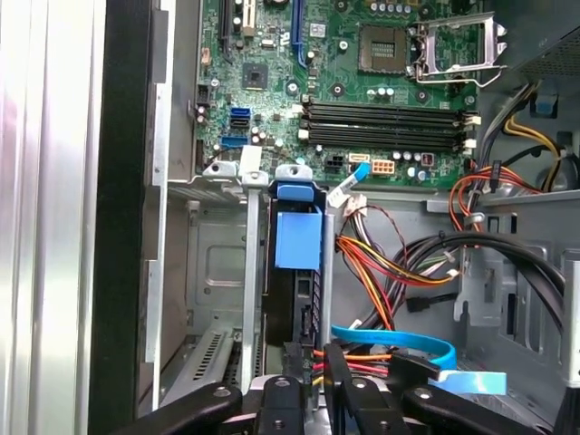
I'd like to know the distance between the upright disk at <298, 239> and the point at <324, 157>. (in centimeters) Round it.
16
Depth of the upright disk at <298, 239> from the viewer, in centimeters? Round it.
17
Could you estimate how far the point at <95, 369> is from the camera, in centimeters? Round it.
15
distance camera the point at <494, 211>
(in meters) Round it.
0.28
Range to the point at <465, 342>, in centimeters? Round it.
33
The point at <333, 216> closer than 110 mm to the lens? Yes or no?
No.
